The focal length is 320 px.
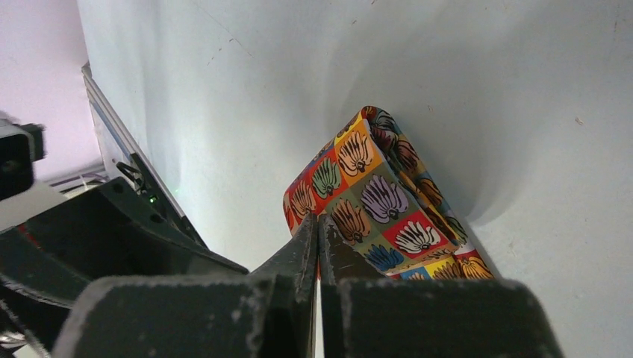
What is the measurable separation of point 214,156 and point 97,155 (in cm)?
62.2

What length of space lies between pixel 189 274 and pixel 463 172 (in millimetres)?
174

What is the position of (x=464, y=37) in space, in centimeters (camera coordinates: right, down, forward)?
(5.8, -5.7, 12.8)

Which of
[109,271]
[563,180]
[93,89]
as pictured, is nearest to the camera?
[563,180]

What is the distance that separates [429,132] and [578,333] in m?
0.11

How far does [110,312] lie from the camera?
0.03 meters

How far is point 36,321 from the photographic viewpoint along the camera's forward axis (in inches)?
6.36

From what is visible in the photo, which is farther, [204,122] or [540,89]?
[204,122]

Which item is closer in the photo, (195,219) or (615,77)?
(615,77)

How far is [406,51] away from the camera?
147 mm

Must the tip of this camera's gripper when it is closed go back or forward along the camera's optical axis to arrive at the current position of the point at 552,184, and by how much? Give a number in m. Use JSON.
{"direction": "back", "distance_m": 0.025}

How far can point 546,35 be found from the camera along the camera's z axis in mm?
110

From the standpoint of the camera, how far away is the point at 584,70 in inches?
4.18

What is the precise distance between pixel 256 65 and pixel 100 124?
57.2 centimetres

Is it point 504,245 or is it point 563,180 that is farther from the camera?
point 504,245

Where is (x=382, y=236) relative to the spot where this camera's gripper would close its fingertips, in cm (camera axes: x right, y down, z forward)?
(2.7, 0.6, -1.4)

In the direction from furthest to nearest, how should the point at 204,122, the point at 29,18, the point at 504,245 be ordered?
the point at 29,18
the point at 204,122
the point at 504,245

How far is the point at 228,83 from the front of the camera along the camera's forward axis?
0.856 feet

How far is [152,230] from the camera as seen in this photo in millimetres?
209

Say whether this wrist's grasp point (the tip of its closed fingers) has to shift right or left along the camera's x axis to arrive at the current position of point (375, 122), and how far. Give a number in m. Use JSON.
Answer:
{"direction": "right", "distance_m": 0.027}

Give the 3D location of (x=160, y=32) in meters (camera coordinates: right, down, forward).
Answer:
(-0.156, -0.145, 0.313)

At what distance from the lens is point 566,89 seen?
4.38 inches

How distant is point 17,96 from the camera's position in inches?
22.04

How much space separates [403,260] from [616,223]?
0.08m

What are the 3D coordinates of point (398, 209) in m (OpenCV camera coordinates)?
(0.032, 0.012, 0.129)

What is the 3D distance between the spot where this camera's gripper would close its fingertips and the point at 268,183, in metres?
0.13

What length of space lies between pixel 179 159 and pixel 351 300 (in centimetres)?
41.1
